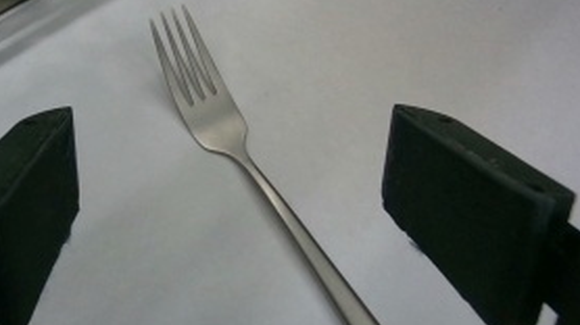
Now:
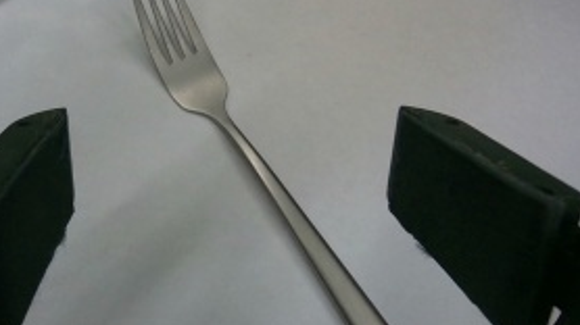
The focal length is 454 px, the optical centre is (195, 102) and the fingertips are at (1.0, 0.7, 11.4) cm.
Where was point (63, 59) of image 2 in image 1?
[89, 101]
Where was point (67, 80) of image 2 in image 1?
[93, 121]
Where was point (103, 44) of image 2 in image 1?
[126, 86]
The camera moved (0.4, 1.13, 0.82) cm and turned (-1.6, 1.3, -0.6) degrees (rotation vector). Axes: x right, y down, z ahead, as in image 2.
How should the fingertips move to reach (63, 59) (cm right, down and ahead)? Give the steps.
In image 1: (89, 101)
Lens distortion: small
Corrected for the turn = (89, 101) rotated by (1.6, -1.3, 0.6) degrees = (78, 87)
Parallax in y = 87 - 59 = 28 px
Pixels from centre = 87 - 102 = -15 px
Depth = (focal length × move down - pixels from centre × move ahead) / parallax = (454 × 1.13 - (-15) × 0.82) / 28 = (513.02 - (-12.3)) / 28 = 525.32 / 28 = 18.8 cm
Right of the camera = (x - centre x) × depth / focal length = (63 - 195) × 18.8 / 454 = -5.5 cm
Down from the camera = (y - centre y) × depth / focal length = (59 - 102) × 18.8 / 454 = -1.8 cm
From the fingertips = (right, down, depth) - fingertips = (-5.5, -1.8, 18.8) - (1.0, 0.7, 11.4) = (-6.5, -2.5, 7.4) cm
Between the fingers? no
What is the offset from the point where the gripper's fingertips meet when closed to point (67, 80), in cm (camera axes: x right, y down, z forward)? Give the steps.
In image 1: (93, 121)
Lens distortion: small
Corrected for the turn = (93, 121) rotated by (1.6, -1.3, 0.6) degrees = (82, 107)
Parallax in y = 107 - 80 = 27 px
Pixels from centre = 107 - 102 = 5 px
Depth = (focal length × move down - pixels from centre × move ahead) / parallax = (454 × 1.13 - 5 × 0.82) / 27 = (513.02 - 4.1) / 27 = 508.92 / 27 = 18.8 cm
Right of the camera = (x - centre x) × depth / focal length = (67 - 195) × 18.8 / 454 = -5.3 cm
Down from the camera = (y - centre y) × depth / focal length = (80 - 102) × 18.8 / 454 = -0.9 cm
From the fingertips = (right, down, depth) - fingertips = (-5.3, -0.9, 18.8) - (1.0, 0.7, 11.4) = (-6.3, -1.6, 7.4) cm
Between the fingers? no
